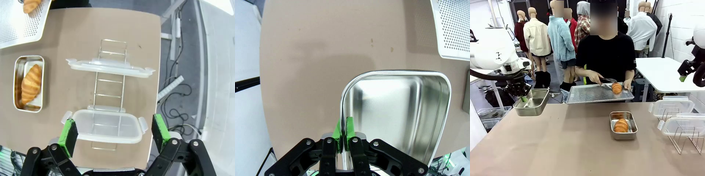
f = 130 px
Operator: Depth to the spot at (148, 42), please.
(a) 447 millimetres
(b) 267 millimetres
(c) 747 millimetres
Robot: a
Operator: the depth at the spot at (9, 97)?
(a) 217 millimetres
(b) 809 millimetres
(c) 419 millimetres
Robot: c
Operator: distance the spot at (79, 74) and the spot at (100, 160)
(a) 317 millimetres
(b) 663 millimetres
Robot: a
